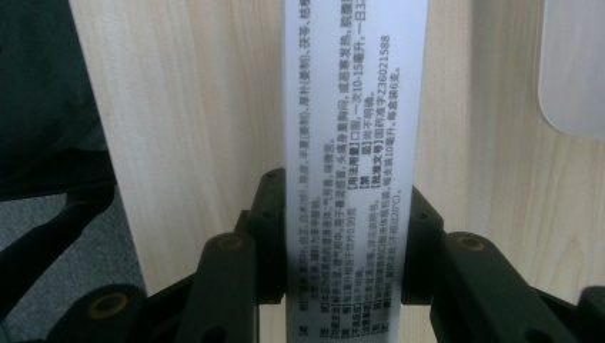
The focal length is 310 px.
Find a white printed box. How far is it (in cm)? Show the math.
Pixel: (347, 143)
Opposite edges: (286, 171), (413, 171)
Apparent size = 413 - 286 = 127 px
Real size ~ 2.8 cm
Distance = focal length * real size / apparent size = 310 * 2.8 / 127 = 6.8 cm
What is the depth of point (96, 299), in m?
0.058
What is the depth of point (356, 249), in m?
0.070
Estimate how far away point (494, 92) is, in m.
0.163
